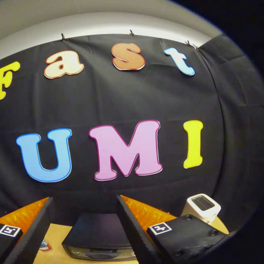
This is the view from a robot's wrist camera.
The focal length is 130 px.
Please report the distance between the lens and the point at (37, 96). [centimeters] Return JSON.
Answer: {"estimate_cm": 56.0}
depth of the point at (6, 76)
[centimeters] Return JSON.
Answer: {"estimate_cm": 50.8}
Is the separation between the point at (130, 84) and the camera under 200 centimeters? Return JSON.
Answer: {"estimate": true}
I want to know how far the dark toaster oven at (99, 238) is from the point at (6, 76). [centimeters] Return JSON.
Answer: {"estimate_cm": 113.7}
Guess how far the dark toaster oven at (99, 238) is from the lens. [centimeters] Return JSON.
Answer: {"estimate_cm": 30.4}
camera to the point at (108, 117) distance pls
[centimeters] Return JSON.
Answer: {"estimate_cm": 63.5}
